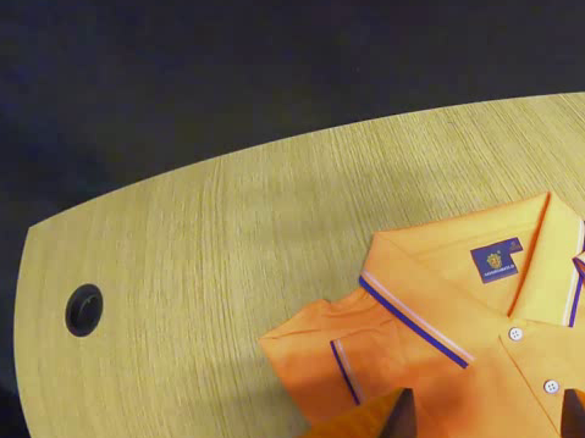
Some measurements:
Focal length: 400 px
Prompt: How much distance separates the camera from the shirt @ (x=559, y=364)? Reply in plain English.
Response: The distance between the lens and the shirt @ (x=559, y=364) is 19.0 centimeters.

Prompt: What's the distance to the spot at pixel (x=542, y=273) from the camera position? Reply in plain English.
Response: The spot at pixel (x=542, y=273) has a depth from the camera of 22.5 centimeters.

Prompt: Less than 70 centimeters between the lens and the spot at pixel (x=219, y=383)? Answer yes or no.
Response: yes

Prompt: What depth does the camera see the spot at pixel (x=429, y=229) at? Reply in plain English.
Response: The camera is separated from the spot at pixel (x=429, y=229) by 27.5 centimeters.

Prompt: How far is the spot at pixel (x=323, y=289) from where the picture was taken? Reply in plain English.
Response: The estimated depth of the spot at pixel (x=323, y=289) from the camera is 28.8 centimeters.

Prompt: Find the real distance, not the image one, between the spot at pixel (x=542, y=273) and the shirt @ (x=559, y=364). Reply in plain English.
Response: The Euclidean distance from the spot at pixel (x=542, y=273) to the shirt @ (x=559, y=364) measures 7.5 centimeters.

